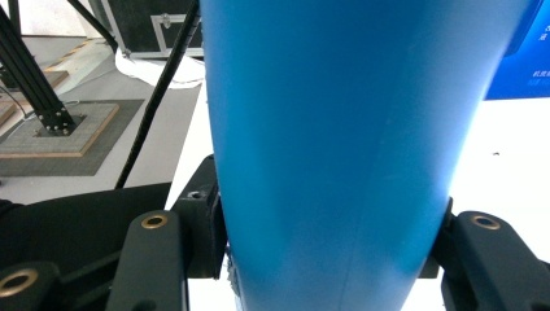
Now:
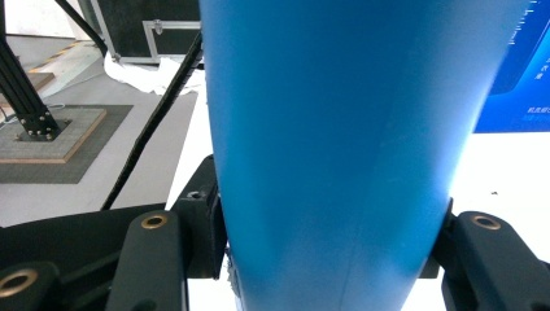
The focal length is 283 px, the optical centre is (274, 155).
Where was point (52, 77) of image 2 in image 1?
[66, 74]
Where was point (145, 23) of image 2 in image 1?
[154, 18]
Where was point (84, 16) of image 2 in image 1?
[95, 14]
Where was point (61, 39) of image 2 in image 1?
[73, 38]
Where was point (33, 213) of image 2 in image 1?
hidden
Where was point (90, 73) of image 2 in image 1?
[102, 69]
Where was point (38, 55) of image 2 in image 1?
[52, 54]
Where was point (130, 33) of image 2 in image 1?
[139, 28]
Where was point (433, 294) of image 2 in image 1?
hidden
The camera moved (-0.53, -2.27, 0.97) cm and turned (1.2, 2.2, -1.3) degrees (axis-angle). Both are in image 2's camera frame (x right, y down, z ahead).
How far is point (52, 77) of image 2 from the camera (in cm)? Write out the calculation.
In image 1: (66, 74)
Lens distortion: small
Without the rotation = (66, 74) rotated by (-1.2, -2.2, 1.3) degrees = (52, 73)
Parallax in y = 73 - 77 = -4 px, too small to triangulate
Depth by eye ~ 183.6 cm
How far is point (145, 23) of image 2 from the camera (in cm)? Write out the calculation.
In image 1: (154, 18)
Lens distortion: small
Without the rotation = (154, 18) rotated by (-1.2, -2.2, 1.3) degrees = (145, 20)
Parallax in y = 20 - 23 = -3 px, too small to triangulate
Depth by eye ~ 162.3 cm
